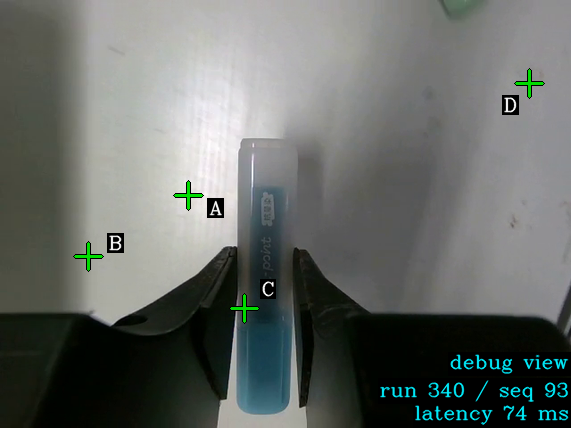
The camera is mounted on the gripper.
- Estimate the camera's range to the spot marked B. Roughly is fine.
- ~21 cm
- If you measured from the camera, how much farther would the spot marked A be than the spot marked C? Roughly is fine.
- ~6 cm
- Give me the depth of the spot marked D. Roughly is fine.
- ~18 cm
